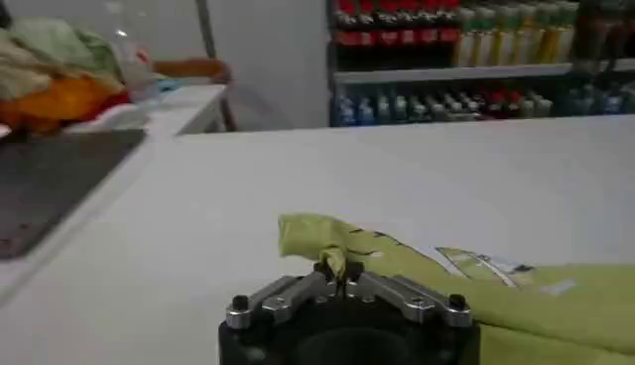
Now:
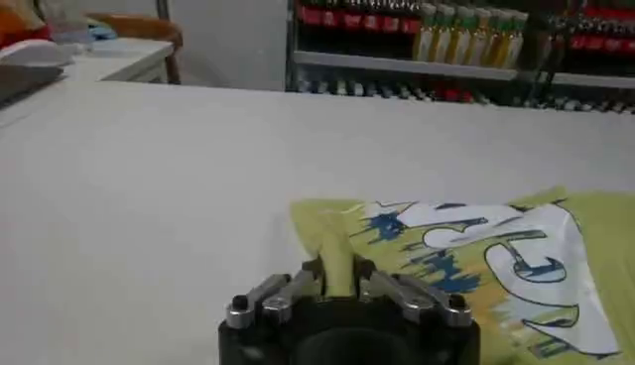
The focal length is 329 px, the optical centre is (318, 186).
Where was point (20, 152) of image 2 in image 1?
[128, 213]
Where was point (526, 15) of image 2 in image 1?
[576, 4]
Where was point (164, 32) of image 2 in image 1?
[215, 70]
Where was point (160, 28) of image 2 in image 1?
[211, 67]
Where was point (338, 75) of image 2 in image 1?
[379, 89]
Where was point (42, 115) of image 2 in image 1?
[136, 176]
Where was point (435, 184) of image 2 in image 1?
[485, 216]
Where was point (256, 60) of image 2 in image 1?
[298, 82]
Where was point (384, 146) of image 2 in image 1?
[432, 178]
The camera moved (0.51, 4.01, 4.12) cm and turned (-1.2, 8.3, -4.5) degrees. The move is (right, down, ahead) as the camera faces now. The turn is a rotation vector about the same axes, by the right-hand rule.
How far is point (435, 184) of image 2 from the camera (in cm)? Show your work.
In image 1: (485, 216)
Lens distortion: small
Corrected for the turn = (485, 216) rotated by (1.2, -8.3, 4.5) degrees = (426, 218)
Shift in y = 218 - 184 = 34 px
Pixels from centre = 218 - 186 = 32 px
Depth = (focal length * move down - pixels from centre * move ahead) / shift = (329 * 4.01 - 32 * 4.12) / 34 = (1319.29 - 131.84) / 34 = 1187.45 / 34 = 34.9 cm
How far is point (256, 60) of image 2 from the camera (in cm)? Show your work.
In image 1: (298, 82)
Lens distortion: small
Corrected for the turn = (298, 82) rotated by (1.2, -8.3, 4.5) degrees = (258, 69)
Shift in y = 69 - 60 = 9 px, too small to triangulate
Estimated depth: about 173.6 cm
